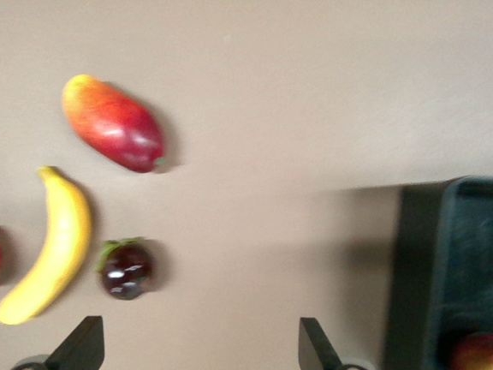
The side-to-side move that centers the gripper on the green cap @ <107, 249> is 0.113 meters left.
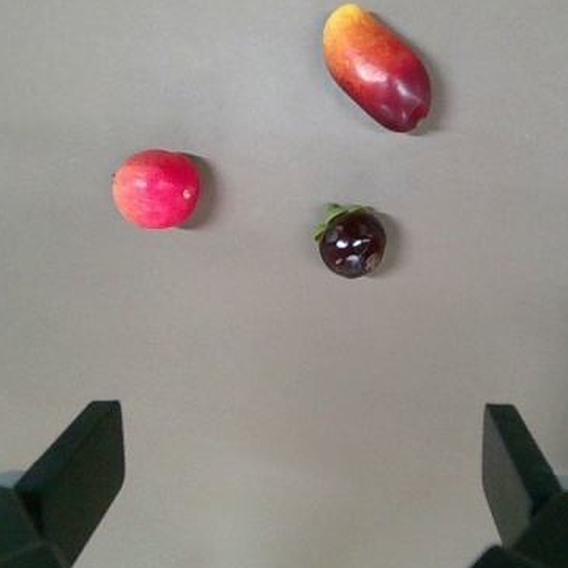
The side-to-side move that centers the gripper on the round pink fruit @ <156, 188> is 0.159 meters left.
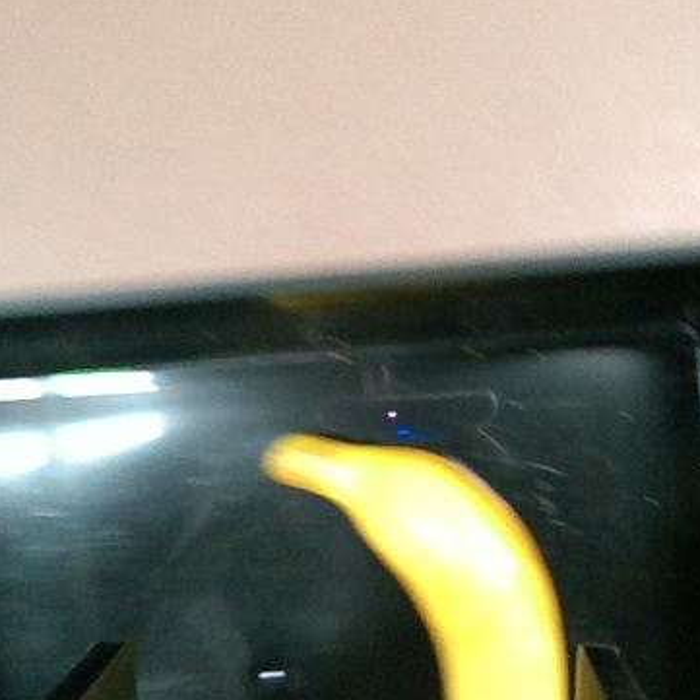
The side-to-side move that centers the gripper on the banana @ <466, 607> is 0.027 meters right.
